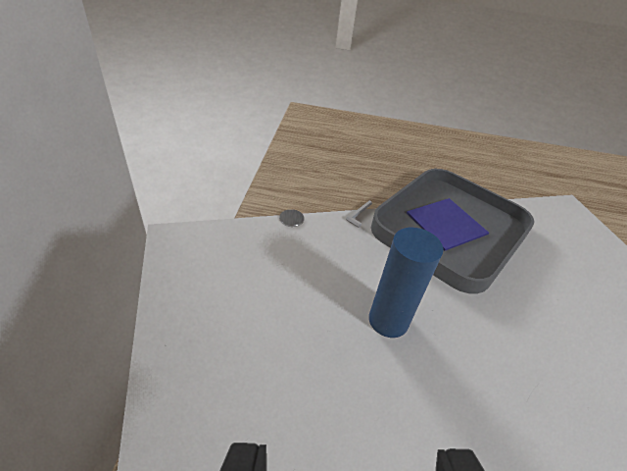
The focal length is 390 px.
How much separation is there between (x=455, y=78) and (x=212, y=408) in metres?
2.742

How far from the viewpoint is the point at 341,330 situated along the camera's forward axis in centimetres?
29.8

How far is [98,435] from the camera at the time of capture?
0.792m

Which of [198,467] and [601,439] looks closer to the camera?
[198,467]

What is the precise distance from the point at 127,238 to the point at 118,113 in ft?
4.355

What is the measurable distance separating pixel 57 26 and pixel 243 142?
1.252m

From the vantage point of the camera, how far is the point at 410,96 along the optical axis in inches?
89.47

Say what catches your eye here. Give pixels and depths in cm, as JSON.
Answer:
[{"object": "tile", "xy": [448, 223], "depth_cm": 39.3}, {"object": "coin", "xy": [291, 218], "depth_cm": 38.2}, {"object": "hex key", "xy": [357, 213], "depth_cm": 39.3}, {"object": "cylinder", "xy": [404, 281], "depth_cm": 25.3}, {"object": "tray", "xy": [479, 207], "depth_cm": 42.1}]

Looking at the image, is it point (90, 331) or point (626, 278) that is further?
point (90, 331)

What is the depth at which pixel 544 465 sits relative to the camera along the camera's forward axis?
241 mm

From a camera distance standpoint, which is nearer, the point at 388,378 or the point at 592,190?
the point at 388,378

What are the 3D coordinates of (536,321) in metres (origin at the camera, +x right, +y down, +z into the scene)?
(0.182, 0.070, 0.321)

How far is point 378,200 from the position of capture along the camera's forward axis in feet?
1.387

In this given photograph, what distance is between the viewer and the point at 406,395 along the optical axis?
26.5 cm

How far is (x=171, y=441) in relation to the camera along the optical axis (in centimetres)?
23.2

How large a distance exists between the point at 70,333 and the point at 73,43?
0.440 metres

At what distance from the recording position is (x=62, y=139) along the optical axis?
548 mm

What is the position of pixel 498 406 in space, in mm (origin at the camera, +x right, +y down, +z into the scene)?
(125, 115, 266)
